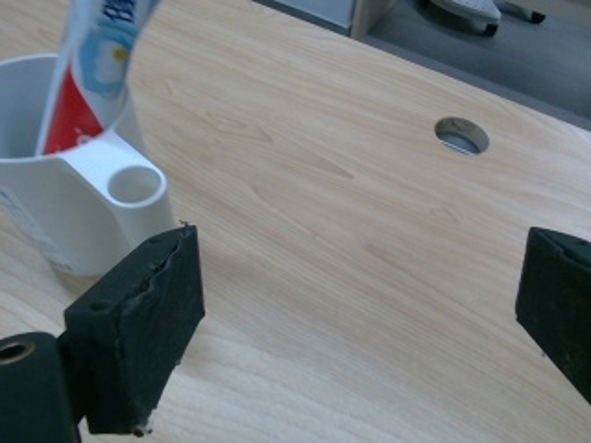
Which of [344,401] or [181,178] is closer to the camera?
[344,401]

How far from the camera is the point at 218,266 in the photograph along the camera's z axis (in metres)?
0.252

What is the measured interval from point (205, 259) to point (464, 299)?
0.166m

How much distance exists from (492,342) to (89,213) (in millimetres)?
232

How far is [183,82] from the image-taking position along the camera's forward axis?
14.16 inches

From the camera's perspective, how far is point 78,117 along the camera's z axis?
0.168 m

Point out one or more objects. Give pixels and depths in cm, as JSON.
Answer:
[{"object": "tube", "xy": [93, 63], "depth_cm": 15.2}, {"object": "cup", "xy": [34, 211], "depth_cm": 18.6}]

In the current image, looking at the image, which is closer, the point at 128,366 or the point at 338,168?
the point at 128,366

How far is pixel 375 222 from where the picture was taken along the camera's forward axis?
28.1 centimetres

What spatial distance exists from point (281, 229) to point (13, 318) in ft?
0.520

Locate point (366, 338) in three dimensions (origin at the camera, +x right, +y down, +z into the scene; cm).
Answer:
(4.2, 6.8, 23.1)

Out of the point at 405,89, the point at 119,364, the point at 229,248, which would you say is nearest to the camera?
the point at 119,364

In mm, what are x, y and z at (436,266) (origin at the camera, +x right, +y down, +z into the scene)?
(95, 30, 262)

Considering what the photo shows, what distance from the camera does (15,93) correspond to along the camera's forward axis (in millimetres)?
205

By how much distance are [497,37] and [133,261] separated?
201.0 centimetres

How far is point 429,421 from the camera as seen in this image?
20.8cm

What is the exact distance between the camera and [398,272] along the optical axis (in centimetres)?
25.8

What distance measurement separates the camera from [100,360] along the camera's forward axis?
6.4 cm
